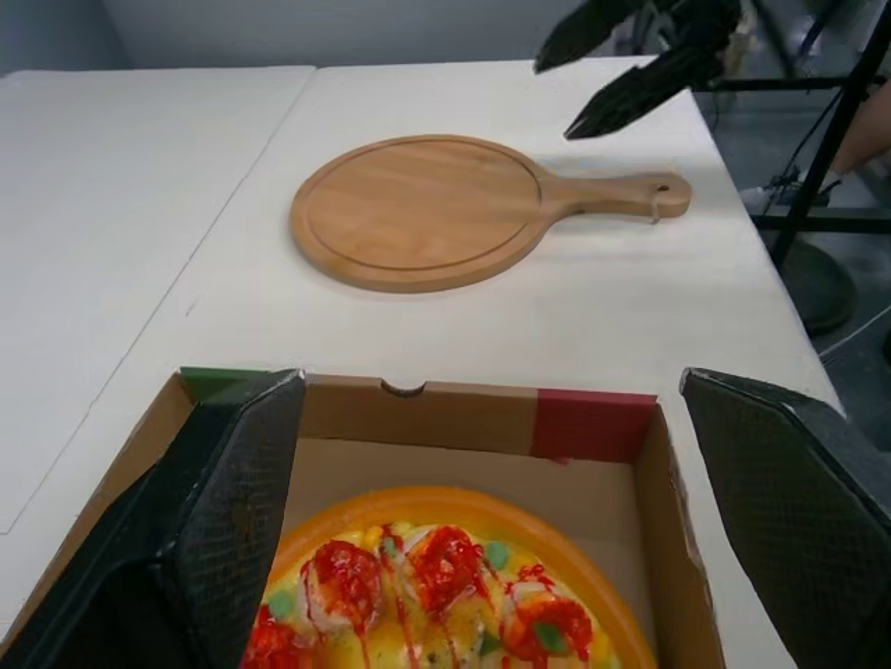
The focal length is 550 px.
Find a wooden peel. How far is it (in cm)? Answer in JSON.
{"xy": [425, 212], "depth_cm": 41.0}
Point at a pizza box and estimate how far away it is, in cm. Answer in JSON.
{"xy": [169, 549], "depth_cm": 5.6}
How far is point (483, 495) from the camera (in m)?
0.239
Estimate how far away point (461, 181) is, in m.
0.438
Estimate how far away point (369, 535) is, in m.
0.232
